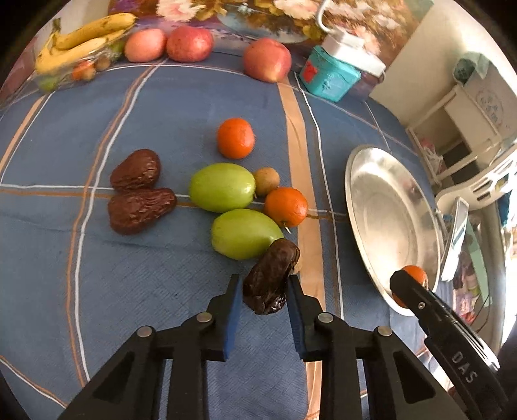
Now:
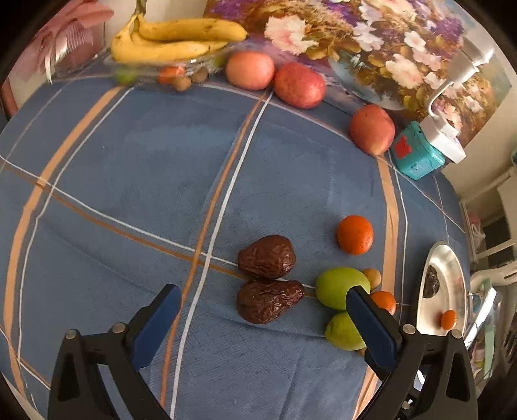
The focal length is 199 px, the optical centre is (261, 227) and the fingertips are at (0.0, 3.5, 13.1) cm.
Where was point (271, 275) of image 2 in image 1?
[135, 183]
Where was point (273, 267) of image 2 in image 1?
[135, 175]
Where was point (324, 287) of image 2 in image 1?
[197, 189]
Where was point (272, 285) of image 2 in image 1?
[135, 193]
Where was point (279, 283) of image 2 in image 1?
[144, 191]
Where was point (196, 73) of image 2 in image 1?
[97, 62]
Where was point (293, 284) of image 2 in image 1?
[160, 190]
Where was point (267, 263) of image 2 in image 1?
[129, 172]
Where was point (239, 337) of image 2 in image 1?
[120, 257]
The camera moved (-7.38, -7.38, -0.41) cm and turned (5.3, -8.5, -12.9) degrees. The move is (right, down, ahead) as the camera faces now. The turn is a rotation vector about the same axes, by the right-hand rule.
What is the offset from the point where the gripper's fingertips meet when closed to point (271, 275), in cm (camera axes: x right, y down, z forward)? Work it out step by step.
In image 1: (135, 183)
Lens distortion: too large to triangulate
Depth ≈ 14.4 cm
Right of the camera = (x - centre x) · depth / focal length = (271 - 261) · 14.4 / 199 = 0.7 cm
Down from the camera = (y - centre y) · depth / focal length = (275 - 227) · 14.4 / 199 = 3.5 cm
Offset = (right, down, depth) - fingertips = (0.7, 3.5, 14.4) - (0.0, 3.5, 13.1) = (0.7, 0.0, 1.3) cm
Between the fingers? maybe
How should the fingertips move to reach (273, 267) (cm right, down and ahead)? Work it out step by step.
In image 1: (135, 175)
Lens distortion: too large to triangulate
Depth ≈ 14.3 cm
Right of the camera = (x - centre x) · depth / focal length = (273 - 261) · 14.3 / 199 = 0.9 cm
Down from the camera = (y - centre y) · depth / focal length = (267 - 227) · 14.3 / 199 = 2.9 cm
Offset = (right, down, depth) - fingertips = (0.9, 2.9, 14.3) - (0.0, 3.5, 13.1) = (0.9, -0.6, 1.2) cm
Between the fingers? maybe
